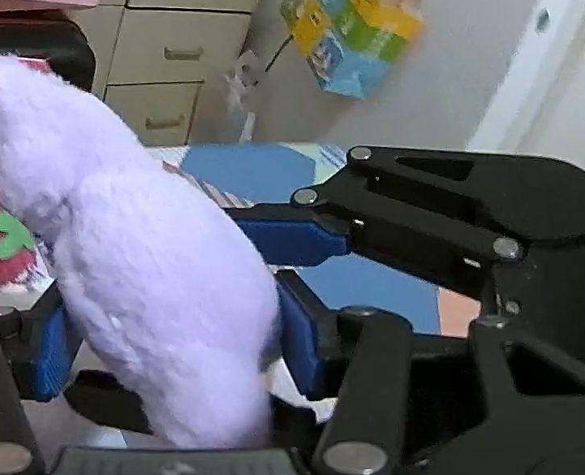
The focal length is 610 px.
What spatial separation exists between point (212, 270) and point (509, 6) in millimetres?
921

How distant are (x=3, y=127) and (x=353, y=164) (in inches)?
4.39

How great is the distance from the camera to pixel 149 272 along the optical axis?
118 millimetres

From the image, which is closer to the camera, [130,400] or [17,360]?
[17,360]

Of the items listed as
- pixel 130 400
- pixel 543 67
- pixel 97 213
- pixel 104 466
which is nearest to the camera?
pixel 104 466

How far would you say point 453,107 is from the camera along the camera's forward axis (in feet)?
3.288

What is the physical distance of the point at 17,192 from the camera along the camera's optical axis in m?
0.120

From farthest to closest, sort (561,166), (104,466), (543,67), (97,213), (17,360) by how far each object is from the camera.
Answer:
1. (543,67)
2. (561,166)
3. (97,213)
4. (17,360)
5. (104,466)

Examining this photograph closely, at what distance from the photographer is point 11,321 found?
0.108 meters

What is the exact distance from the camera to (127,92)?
1304 millimetres

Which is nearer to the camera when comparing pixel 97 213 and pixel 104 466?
pixel 104 466

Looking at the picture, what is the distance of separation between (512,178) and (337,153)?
0.476m

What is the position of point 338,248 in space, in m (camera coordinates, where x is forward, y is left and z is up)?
(0.177, -0.014, -0.003)

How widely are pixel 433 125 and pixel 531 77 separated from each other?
0.641 feet

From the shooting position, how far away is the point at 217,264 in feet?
0.420

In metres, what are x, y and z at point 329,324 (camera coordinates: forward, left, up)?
(0.121, -0.008, -0.017)

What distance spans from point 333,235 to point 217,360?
66 mm

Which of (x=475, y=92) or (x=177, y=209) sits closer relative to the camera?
(x=177, y=209)

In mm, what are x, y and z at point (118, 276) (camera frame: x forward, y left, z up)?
(117, 34, -8)

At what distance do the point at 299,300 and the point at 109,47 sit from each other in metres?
1.195

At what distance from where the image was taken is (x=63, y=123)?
12.8cm

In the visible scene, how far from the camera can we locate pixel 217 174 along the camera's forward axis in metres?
0.523

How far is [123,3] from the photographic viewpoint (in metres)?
1.136
